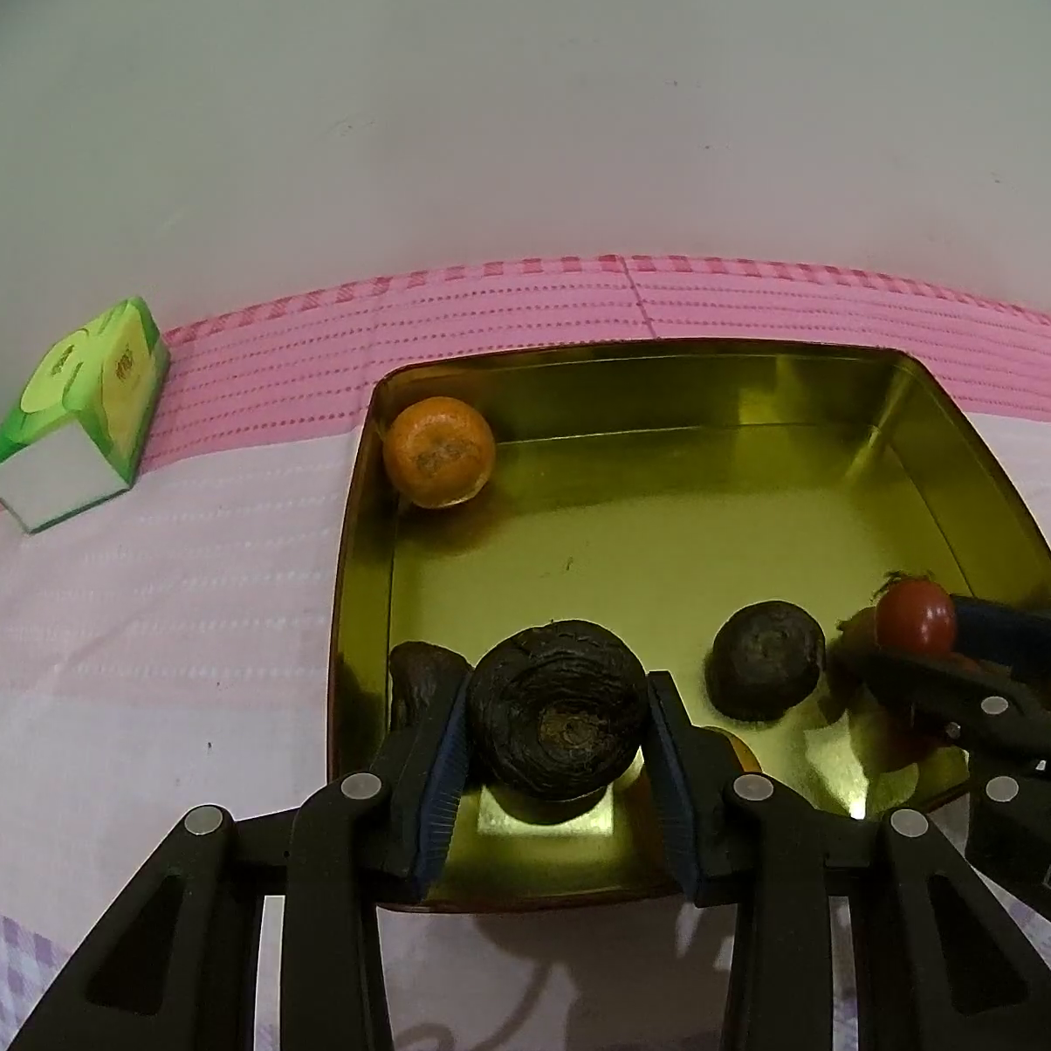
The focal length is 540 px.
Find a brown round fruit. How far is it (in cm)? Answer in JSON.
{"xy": [437, 448], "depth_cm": 18.8}
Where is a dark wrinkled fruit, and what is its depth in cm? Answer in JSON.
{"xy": [559, 700], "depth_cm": 10.5}
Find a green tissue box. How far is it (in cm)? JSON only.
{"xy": [103, 416], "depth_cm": 20.4}
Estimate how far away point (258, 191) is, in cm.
26.2
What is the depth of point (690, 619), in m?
0.183
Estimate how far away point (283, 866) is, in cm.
6.3
